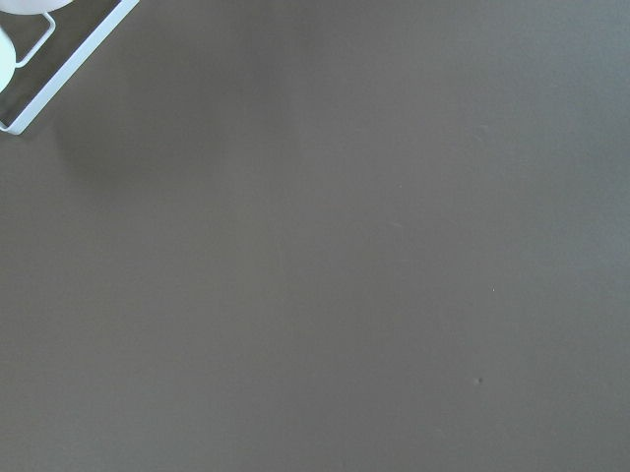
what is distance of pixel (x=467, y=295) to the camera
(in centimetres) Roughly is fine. about 35 centimetres
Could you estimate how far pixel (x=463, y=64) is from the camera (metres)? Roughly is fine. about 0.35 metres
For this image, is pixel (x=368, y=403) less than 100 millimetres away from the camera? no
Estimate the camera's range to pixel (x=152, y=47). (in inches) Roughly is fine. about 14 inches
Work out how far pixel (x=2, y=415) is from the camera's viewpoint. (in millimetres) about 342 millimetres
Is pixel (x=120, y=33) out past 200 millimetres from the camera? yes
